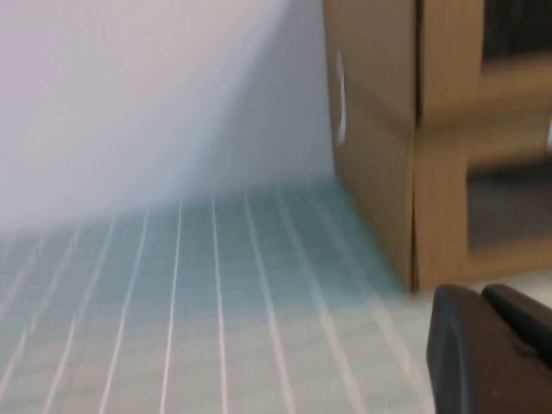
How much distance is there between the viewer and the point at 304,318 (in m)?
0.487

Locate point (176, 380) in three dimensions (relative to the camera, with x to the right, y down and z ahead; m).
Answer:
(-0.079, 0.139, 0.436)

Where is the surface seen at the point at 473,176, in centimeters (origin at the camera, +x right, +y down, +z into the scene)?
(16.8, -3.0, 44.2)

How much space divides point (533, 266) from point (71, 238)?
1.923ft

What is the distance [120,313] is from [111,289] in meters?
0.059

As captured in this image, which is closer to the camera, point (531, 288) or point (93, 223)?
point (531, 288)

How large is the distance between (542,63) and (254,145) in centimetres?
39.3

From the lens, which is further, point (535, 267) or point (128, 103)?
point (128, 103)

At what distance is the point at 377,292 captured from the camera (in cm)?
50.9

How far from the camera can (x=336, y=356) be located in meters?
0.433

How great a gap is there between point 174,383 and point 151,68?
403 millimetres

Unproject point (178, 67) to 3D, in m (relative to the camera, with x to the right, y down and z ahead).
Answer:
(-0.118, -0.183, 0.666)

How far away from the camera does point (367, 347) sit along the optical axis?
43.8 cm

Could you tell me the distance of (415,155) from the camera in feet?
1.394

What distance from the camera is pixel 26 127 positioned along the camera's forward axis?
0.687 meters

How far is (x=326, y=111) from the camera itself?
0.704 m

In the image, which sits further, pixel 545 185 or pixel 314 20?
pixel 314 20

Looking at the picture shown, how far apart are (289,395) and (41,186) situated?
0.498 m

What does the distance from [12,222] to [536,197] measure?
0.663 metres

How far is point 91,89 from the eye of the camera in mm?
671

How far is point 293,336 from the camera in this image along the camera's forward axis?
46.6 centimetres
